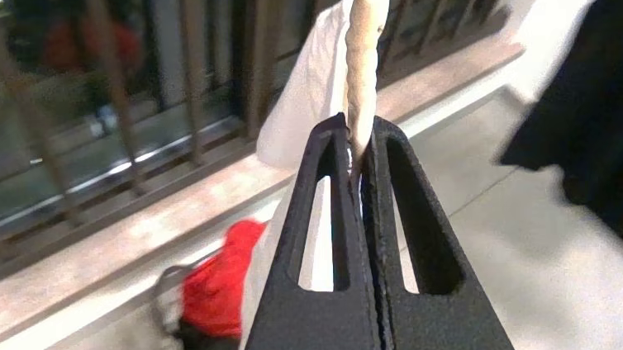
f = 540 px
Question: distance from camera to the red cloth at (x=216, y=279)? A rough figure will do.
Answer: The red cloth at (x=216, y=279) has a depth from the camera of 0.96 meters.

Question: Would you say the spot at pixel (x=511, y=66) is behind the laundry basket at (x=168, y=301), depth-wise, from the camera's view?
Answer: Yes.

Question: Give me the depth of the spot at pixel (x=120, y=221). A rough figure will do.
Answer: As far as I can tell, the spot at pixel (x=120, y=221) is 1.11 meters from the camera.

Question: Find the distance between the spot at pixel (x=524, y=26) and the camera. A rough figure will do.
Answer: As far as I can tell, the spot at pixel (x=524, y=26) is 1.52 meters from the camera.

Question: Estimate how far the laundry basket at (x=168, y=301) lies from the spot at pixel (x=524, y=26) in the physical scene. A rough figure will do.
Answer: Straight-line distance, the spot at pixel (x=524, y=26) to the laundry basket at (x=168, y=301): 1.21 meters.

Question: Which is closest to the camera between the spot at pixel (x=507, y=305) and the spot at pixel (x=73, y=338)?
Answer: Looking at the spot at pixel (x=507, y=305) and the spot at pixel (x=73, y=338), the camera sits closer to the spot at pixel (x=73, y=338).

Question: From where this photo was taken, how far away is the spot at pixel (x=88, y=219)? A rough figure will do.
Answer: Looking through the camera, the spot at pixel (x=88, y=219) is about 1.06 meters away.

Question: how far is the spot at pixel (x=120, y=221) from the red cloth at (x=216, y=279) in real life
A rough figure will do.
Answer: The vector from the red cloth at (x=216, y=279) to the spot at pixel (x=120, y=221) has a length of 0.28 meters.

